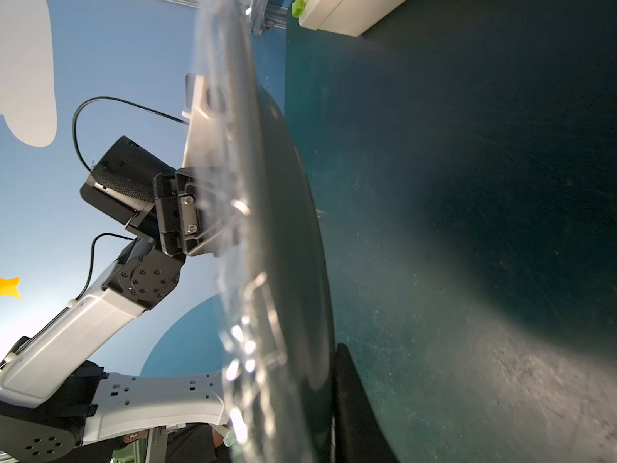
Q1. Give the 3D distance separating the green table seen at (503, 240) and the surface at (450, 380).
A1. Around 10.9 cm.

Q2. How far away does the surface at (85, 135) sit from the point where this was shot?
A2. It's about 62.2 cm away.

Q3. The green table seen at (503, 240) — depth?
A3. I'd estimate 16.0 cm.

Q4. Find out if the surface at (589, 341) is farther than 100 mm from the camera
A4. yes

